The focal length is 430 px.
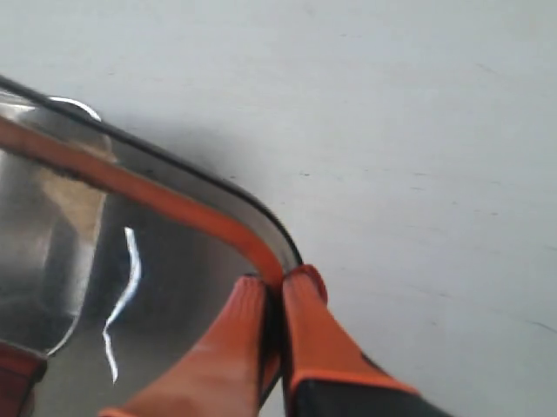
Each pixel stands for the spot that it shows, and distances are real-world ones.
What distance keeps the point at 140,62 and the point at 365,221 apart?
0.198 m

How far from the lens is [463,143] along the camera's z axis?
0.259m

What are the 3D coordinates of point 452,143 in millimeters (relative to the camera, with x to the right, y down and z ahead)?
(106, -28, 261)

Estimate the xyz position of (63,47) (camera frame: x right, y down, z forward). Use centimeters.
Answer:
(-16.3, -11.0, 33.1)

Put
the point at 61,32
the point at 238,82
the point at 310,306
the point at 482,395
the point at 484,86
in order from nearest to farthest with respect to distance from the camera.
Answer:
the point at 310,306 → the point at 482,395 → the point at 484,86 → the point at 238,82 → the point at 61,32

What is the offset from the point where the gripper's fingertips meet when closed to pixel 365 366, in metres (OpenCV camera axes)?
(0.016, -0.002, -0.046)

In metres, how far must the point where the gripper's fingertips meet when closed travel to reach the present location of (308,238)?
0.151

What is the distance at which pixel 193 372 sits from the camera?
0.071 meters

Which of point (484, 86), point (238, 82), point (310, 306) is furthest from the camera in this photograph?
point (238, 82)

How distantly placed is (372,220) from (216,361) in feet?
0.661

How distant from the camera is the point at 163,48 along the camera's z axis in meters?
0.313

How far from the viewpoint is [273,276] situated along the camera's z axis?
11.1 cm

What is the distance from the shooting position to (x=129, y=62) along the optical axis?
317 millimetres

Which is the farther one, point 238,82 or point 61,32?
point 61,32

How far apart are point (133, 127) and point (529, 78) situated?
259mm

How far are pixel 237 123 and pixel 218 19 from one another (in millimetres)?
80

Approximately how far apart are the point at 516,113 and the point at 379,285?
13.0cm

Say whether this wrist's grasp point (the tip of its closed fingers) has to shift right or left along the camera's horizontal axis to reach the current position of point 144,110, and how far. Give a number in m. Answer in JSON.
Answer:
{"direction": "left", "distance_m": 0.095}

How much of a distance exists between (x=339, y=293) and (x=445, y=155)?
0.345ft

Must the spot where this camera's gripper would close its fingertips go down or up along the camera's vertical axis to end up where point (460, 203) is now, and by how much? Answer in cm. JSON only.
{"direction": "up", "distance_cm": 2.4}

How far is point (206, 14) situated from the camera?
1.018 ft

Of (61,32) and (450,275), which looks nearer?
(450,275)

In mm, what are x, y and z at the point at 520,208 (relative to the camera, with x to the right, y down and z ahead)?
(139, 10, 247)

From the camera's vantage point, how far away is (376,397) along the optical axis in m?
0.064

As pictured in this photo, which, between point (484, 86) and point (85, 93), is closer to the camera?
point (484, 86)

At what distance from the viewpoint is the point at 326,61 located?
286 millimetres

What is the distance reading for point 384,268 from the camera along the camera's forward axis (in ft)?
0.844
